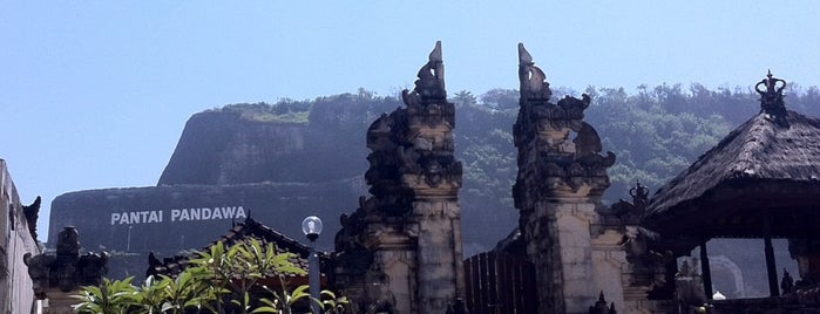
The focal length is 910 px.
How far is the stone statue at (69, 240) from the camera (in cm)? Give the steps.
Edges: (68, 226), (68, 256)
Real size ≈ 35.2 cm
Size in pixels = 256 − 226 = 30 px
Distance = focal length × real size ÷ size in pixels = 910 × 35.2 ÷ 30 = 1067.7 cm
